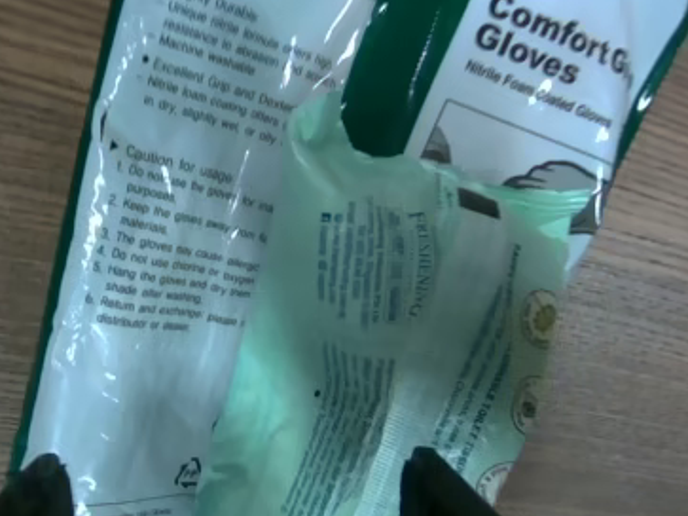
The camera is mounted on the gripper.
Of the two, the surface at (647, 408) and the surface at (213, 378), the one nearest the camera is the surface at (213, 378).
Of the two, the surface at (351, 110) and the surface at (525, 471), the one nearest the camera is the surface at (351, 110).
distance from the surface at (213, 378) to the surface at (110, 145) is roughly 2.3 inches
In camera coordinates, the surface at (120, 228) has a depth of 4.8 inches.
